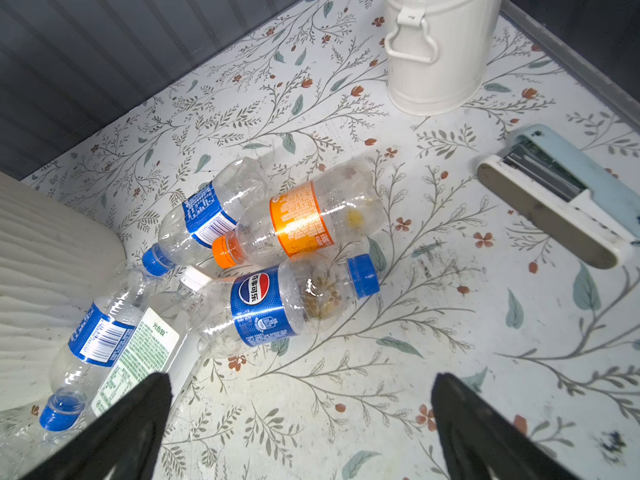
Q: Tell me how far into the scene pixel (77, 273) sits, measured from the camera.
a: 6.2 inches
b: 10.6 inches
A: b
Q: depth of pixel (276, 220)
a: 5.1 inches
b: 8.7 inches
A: b
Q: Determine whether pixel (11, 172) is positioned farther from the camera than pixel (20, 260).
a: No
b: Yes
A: b
